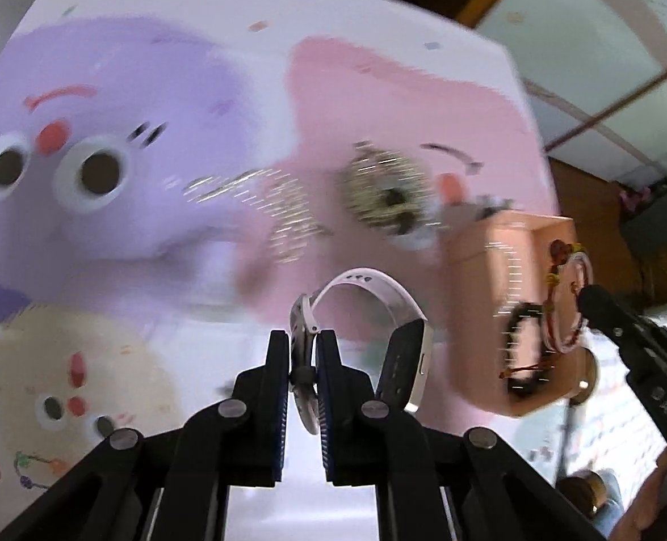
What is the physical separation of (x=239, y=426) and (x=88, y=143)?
0.893 ft

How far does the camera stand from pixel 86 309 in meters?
0.206

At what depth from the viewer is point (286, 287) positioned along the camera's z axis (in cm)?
25.6

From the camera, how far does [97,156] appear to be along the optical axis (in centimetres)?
22.3

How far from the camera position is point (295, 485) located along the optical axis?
0.232 m

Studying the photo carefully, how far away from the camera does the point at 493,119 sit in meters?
0.366

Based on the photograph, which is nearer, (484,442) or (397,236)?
(484,442)

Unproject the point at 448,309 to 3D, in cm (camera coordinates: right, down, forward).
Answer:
(10.2, 3.5, 29.6)

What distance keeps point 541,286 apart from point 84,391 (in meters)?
0.435

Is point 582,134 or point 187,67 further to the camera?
point 582,134

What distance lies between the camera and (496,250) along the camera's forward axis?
322 mm

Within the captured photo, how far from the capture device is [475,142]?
13.60 inches

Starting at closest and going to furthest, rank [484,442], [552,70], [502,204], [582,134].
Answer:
[484,442] → [502,204] → [552,70] → [582,134]

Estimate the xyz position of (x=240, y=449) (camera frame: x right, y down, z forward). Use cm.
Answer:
(-2.0, 4.0, 6.8)

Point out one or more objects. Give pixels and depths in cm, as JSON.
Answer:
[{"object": "watch", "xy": [369, 324], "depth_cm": 27.1}]

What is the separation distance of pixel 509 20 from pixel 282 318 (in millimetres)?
941

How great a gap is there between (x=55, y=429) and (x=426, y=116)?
1.445 ft

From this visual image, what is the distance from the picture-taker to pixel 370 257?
0.923 ft
